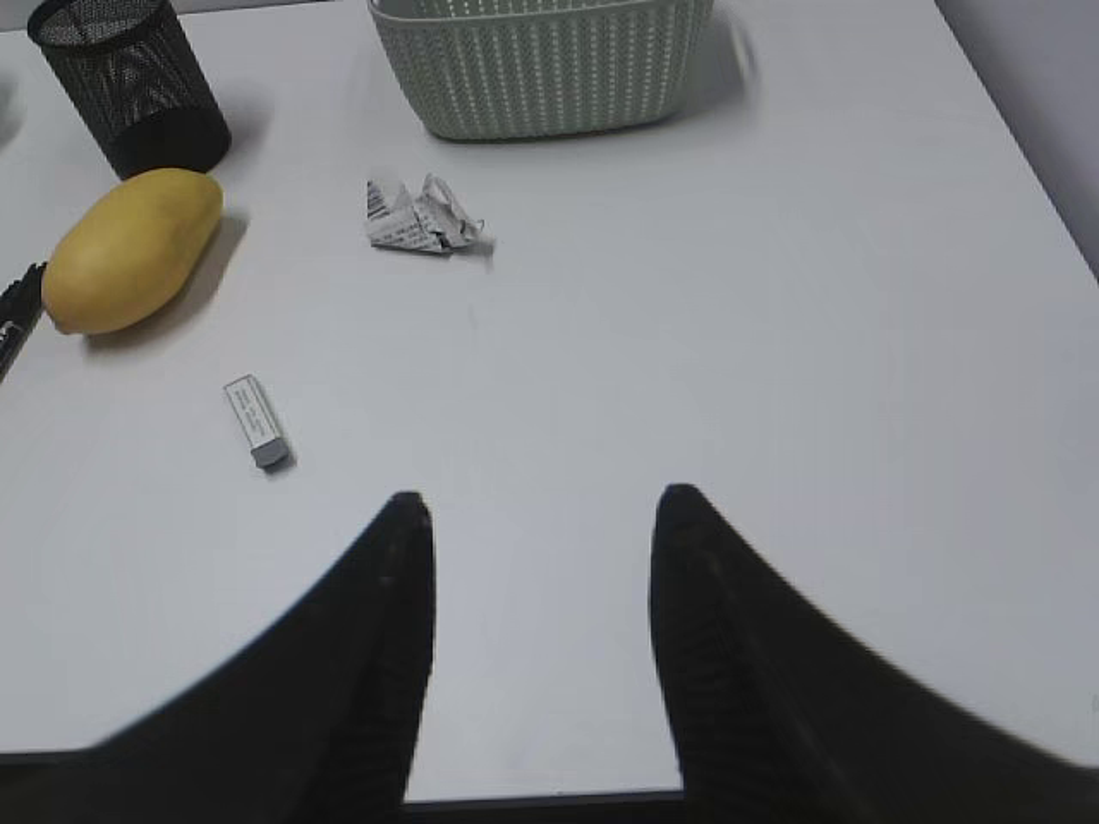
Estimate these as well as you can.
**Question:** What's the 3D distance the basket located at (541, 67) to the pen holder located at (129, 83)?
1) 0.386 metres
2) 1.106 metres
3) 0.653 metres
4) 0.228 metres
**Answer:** 4

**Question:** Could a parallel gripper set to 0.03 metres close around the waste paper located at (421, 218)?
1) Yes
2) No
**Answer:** 2

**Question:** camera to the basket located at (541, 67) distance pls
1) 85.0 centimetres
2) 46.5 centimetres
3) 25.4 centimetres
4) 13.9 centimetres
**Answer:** 2

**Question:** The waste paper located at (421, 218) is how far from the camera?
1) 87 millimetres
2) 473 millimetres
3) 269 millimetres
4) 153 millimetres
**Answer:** 2

